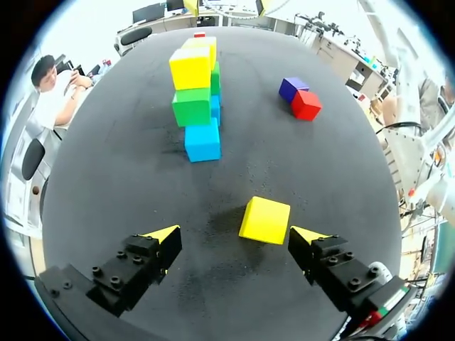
<question>If every pixel's x is replaced by image width minus x, does the blue cube seen at (202, 145) then sit to the left or right of the purple cube seen at (291, 84)?</question>
<answer>Right.</answer>
<question>In a camera coordinate system whose z axis points into the scene, would the red cube seen at (306, 106) sit at a higher z than the green cube seen at (192, 106)?</question>
<answer>Yes.</answer>
<question>If a strip of tape covers one side edge of the picture far enough to hide the green cube seen at (192, 106) but not the red cube seen at (306, 106), which edge is it on: right or left?</question>
<answer>Left.</answer>
<question>With view-space z negative in front of the camera, would the green cube seen at (192, 106) or the purple cube seen at (291, 84) have a z of smaller magnitude? Answer the purple cube seen at (291, 84) or the green cube seen at (192, 106).</question>
<answer>The green cube.</answer>
<question>In the OpenGL convention, where the camera looks down the negative z axis, which object has the more negative z value, the red cube seen at (306, 106) or the yellow cube seen at (264, 224)?</question>
<answer>The red cube.</answer>
